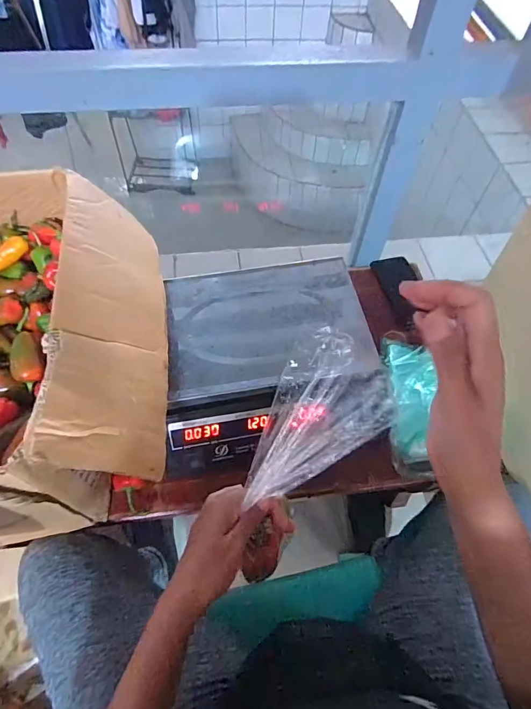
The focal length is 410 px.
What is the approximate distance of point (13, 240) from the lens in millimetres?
644

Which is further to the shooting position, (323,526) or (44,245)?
(323,526)

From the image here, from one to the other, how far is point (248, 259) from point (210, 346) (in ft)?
2.434

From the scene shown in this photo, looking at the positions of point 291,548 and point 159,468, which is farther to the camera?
point 291,548

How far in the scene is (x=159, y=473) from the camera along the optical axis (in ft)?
1.533

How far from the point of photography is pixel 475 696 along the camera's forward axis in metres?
0.413

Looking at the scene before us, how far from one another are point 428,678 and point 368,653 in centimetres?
6.2

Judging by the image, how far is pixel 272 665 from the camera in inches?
17.70

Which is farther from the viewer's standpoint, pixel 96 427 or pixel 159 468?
pixel 159 468

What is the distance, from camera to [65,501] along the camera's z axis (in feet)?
1.563

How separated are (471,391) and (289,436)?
0.170 meters

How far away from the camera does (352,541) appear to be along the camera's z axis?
99.9 centimetres

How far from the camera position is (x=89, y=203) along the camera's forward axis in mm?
580

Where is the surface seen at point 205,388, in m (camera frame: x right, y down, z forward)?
(-0.087, 0.049, 0.586)

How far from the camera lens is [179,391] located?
58.2 cm

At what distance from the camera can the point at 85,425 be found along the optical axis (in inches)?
16.25

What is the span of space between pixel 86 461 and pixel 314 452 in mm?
226

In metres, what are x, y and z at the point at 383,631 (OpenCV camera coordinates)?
(0.139, 0.326, 0.479)

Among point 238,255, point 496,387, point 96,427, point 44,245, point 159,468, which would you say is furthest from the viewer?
point 238,255

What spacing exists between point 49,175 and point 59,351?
1.072ft

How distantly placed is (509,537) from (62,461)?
38.0cm

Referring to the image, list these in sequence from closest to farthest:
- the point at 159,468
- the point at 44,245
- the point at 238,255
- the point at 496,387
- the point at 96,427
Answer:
the point at 496,387 < the point at 96,427 < the point at 159,468 < the point at 44,245 < the point at 238,255

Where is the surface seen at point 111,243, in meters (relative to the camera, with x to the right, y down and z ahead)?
(-0.215, -0.155, 0.568)
